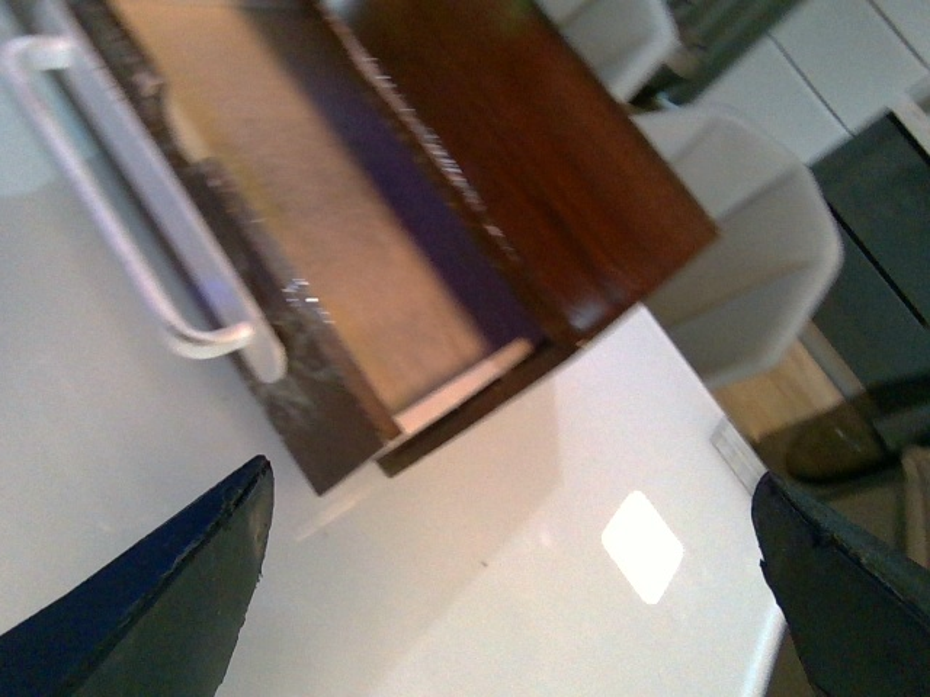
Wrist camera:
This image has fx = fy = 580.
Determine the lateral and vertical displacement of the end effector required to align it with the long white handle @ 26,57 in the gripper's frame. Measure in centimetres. Move the gripper 20.0 cm to the left and 5.7 cm up.
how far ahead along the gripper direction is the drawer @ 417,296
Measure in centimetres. 25.0 cm in the pointing direction.
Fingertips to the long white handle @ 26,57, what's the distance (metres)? About 0.292 m.
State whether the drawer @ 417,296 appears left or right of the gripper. Going by the photo, left.
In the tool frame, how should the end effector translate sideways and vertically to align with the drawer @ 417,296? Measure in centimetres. Aligning the claw with the drawer @ 417,296 in the gripper's own frame takes 3.8 cm to the left and 7.7 cm down.
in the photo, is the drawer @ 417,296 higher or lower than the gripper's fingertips In the photo, the drawer @ 417,296 appears higher than the gripper's fingertips.
